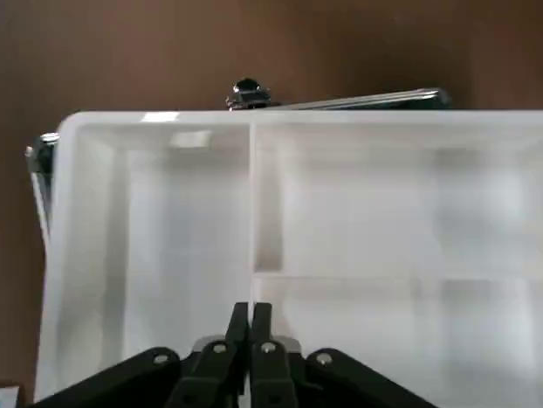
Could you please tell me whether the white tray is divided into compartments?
Yes, it is.

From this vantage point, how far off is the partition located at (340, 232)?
The z-distance from the camera to the partition located at (340, 232) is 174 millimetres.

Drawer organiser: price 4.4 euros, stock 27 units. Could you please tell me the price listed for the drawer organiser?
The listed price is 4.4 euros.

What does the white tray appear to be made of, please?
It appears to be made of plastic.

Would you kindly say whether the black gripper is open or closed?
Closed, or nearly so.

